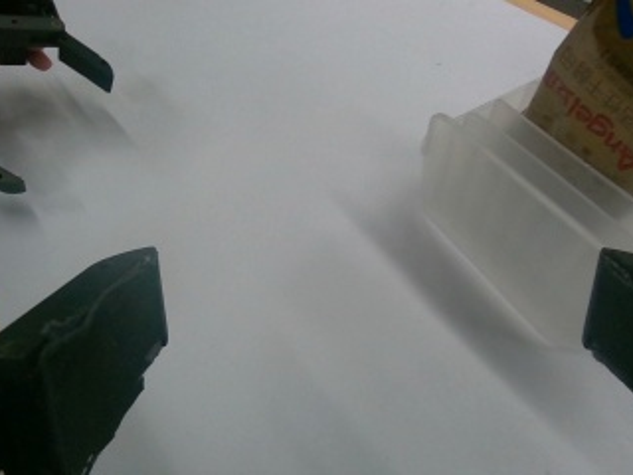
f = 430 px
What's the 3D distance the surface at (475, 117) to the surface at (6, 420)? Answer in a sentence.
It comes to 23.8 centimetres.
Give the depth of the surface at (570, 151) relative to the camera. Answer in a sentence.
The depth is 21.3 centimetres.
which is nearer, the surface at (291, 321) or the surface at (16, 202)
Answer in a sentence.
That's the surface at (291, 321).
